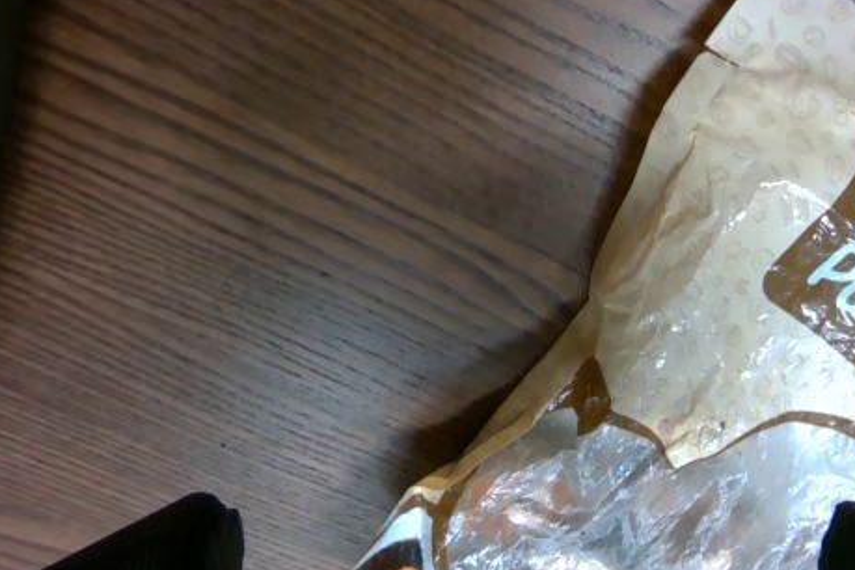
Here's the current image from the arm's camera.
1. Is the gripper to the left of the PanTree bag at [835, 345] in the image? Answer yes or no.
Yes.
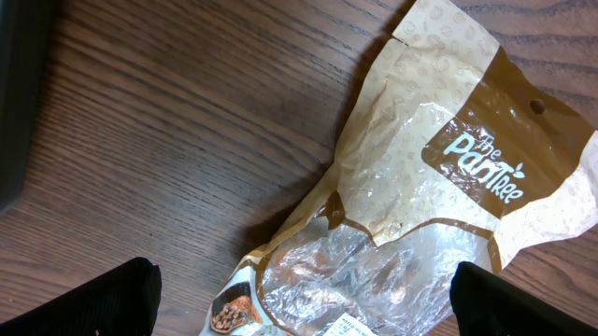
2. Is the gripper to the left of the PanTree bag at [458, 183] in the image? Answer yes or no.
Yes.
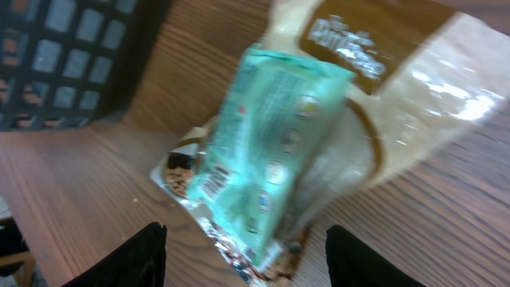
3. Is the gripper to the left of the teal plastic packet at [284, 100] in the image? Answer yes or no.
Yes.
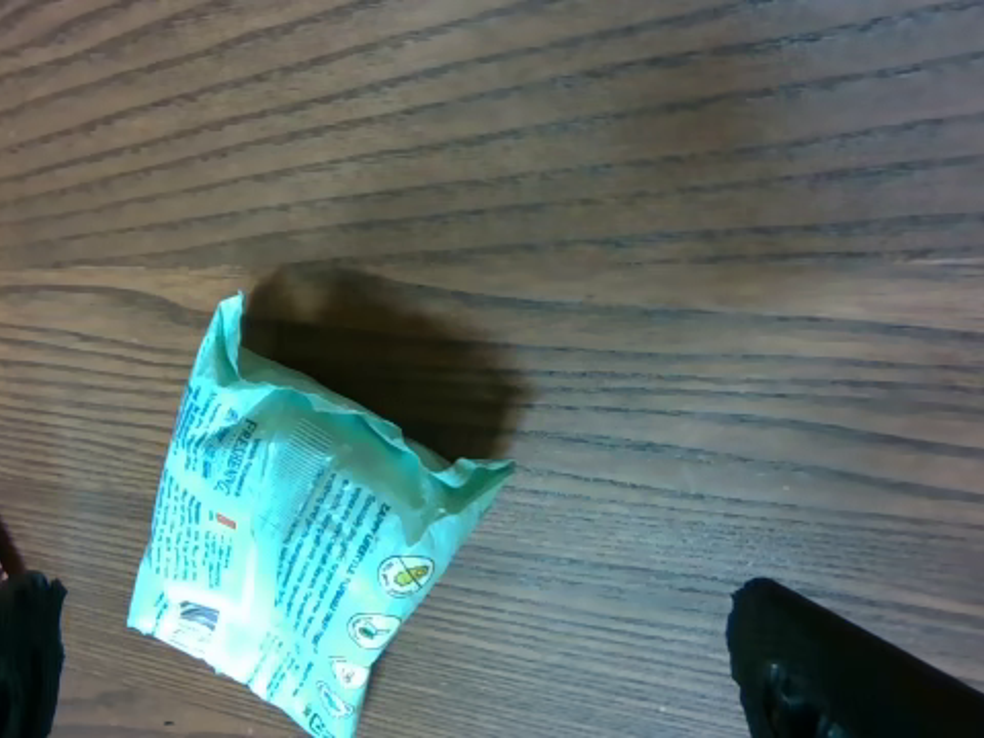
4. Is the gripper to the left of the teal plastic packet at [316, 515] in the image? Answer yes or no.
No.
